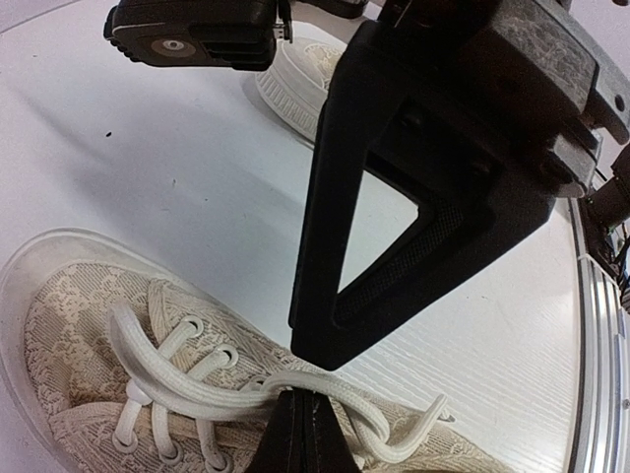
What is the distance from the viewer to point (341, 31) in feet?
0.346

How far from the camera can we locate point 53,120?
0.627ft

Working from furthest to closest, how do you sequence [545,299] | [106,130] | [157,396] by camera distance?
[545,299], [106,130], [157,396]

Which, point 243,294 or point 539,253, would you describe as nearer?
point 243,294

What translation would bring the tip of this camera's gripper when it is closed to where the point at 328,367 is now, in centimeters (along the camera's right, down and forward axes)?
(0.6, -1.1, 0.1)

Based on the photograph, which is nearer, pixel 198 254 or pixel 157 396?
pixel 157 396

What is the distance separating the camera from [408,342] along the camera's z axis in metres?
0.190

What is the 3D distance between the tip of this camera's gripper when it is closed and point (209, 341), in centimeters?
3.9

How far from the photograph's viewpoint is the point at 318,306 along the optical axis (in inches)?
3.56

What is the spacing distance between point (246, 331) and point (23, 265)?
3.56 inches

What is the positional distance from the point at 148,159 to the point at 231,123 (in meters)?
0.072

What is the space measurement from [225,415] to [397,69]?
0.342ft

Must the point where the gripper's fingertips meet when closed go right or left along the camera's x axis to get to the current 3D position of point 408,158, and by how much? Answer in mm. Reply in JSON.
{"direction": "right", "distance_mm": 25}

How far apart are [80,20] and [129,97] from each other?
0.182 m

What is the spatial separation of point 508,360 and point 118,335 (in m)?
0.248

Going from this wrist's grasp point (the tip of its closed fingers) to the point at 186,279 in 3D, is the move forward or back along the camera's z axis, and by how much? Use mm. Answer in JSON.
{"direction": "forward", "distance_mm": 75}

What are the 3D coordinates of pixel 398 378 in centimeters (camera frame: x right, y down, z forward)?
(5.2, 8.5, 17.5)

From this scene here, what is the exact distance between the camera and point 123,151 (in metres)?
0.198

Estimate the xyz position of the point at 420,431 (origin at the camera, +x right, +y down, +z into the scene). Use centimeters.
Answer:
(3.9, 6.8, 9.6)

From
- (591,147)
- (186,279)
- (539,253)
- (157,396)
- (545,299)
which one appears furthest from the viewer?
(539,253)

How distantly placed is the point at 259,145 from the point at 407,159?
0.576ft

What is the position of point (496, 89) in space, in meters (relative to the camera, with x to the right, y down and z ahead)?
(0.042, -0.031, 0.061)

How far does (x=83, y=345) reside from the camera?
102 millimetres

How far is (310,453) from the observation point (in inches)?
2.46

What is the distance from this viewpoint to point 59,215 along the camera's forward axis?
160mm

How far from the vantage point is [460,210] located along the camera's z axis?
0.087m

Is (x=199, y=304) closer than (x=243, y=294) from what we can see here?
Yes
